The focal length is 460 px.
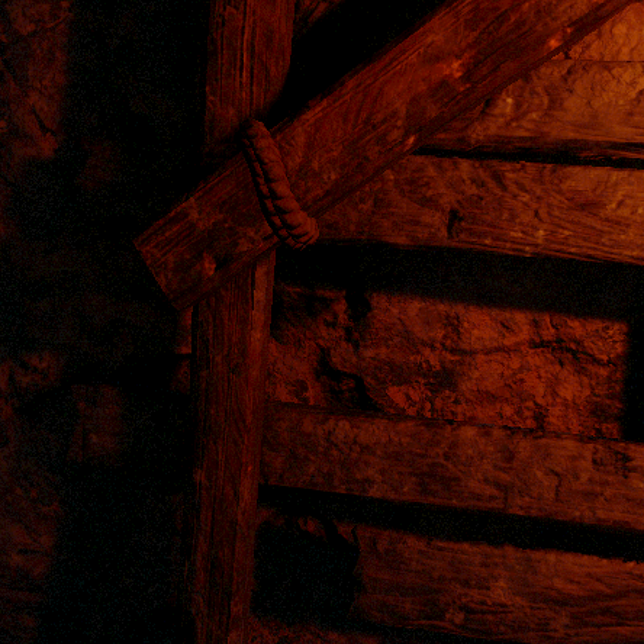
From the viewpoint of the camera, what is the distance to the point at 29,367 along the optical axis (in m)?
1.49

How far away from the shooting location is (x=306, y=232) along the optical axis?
35.1 inches

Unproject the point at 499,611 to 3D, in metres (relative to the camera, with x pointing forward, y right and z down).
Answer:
(1.39, 0.46, 0.75)

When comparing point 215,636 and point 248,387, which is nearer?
point 248,387

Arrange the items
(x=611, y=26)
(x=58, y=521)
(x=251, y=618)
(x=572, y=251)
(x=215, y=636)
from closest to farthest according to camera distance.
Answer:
(x=215, y=636) → (x=572, y=251) → (x=611, y=26) → (x=58, y=521) → (x=251, y=618)

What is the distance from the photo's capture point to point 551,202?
4.01ft

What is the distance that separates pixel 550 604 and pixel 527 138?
122 centimetres

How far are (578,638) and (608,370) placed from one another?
0.81m

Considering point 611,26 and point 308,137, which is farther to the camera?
point 611,26

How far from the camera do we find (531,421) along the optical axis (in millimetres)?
1752

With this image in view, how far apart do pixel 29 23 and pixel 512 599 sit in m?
2.19

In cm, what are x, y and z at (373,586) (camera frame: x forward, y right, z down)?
(138, 13, 71)

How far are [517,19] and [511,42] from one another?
0.04 metres

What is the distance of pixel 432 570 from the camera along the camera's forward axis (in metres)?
1.37

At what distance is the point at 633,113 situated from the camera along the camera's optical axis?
3.91 feet

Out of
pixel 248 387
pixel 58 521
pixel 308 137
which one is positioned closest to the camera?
pixel 308 137

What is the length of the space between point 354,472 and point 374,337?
0.50 m

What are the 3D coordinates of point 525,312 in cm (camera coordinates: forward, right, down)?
(166, 68, -5)

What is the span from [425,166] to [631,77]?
0.54m

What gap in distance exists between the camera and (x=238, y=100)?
1.00 meters

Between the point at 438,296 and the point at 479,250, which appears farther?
the point at 438,296

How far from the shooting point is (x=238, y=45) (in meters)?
0.97

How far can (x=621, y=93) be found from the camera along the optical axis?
46.7 inches
